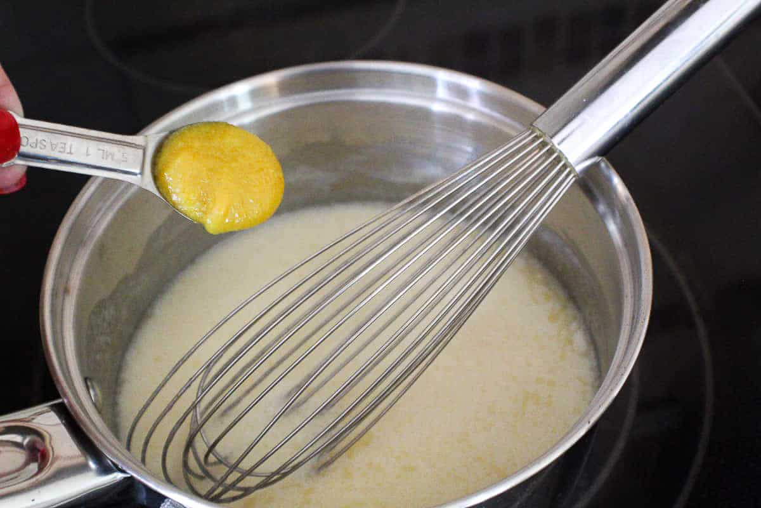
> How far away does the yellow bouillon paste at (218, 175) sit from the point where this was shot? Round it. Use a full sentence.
From where the picture was taken, the yellow bouillon paste at (218, 175) is about 31 centimeters away.
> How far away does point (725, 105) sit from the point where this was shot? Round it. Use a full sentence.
From where the picture was taken, point (725, 105) is about 39 centimeters away.
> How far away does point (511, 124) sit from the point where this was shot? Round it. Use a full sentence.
From where the picture was taken, point (511, 124) is about 35 centimeters away.
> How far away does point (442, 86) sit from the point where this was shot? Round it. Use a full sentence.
From where the picture was taken, point (442, 86) is about 36 centimeters away.
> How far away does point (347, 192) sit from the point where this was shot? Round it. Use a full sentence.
From where the picture was taken, point (347, 192) is about 40 centimeters away.
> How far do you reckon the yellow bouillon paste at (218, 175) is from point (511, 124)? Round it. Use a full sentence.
From the yellow bouillon paste at (218, 175) to point (511, 124) it is 9 centimeters.
